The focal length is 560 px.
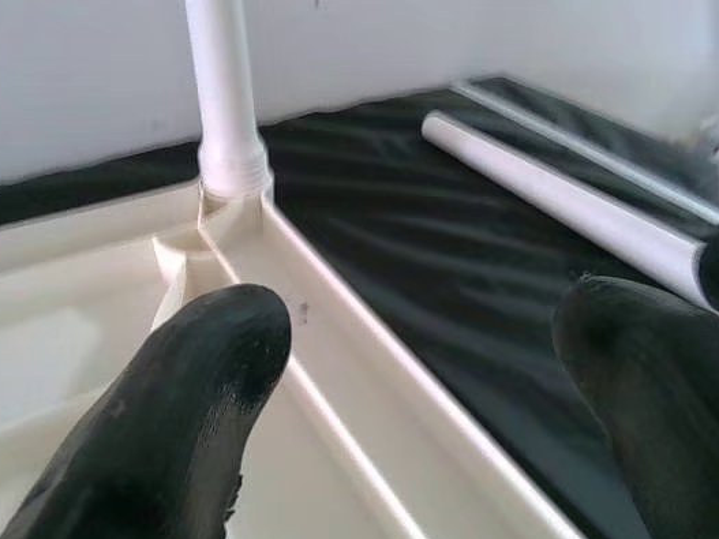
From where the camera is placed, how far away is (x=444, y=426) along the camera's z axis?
0.920 ft

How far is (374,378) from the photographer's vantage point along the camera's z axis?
0.31 m

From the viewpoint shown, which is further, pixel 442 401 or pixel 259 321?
pixel 442 401

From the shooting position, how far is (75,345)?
1.034ft

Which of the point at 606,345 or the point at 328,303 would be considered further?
the point at 328,303

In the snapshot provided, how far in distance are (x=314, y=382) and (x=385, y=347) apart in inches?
1.81

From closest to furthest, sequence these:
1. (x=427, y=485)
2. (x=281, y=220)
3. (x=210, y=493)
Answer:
(x=210, y=493) < (x=427, y=485) < (x=281, y=220)

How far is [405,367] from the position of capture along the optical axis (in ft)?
1.00

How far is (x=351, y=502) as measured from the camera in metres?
0.25

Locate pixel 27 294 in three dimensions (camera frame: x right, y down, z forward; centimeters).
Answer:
(-20.5, 1.5, 34.2)

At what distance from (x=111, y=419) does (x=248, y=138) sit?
0.30 metres

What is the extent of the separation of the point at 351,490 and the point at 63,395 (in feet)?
0.53

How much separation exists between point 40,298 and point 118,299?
4.7 centimetres

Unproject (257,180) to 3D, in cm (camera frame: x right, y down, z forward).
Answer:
(-6.6, -5.8, 35.9)

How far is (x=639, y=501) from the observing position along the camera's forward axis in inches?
2.88

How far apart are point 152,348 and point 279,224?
30.1 centimetres

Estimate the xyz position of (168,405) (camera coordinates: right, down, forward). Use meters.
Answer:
(-0.022, 0.016, 0.063)

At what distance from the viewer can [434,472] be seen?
26.0 centimetres

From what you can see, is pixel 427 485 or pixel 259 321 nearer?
pixel 259 321

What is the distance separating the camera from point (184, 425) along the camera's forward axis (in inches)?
2.45

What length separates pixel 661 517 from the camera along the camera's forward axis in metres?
0.07

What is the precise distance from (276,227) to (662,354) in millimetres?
317

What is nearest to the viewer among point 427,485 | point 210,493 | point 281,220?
point 210,493
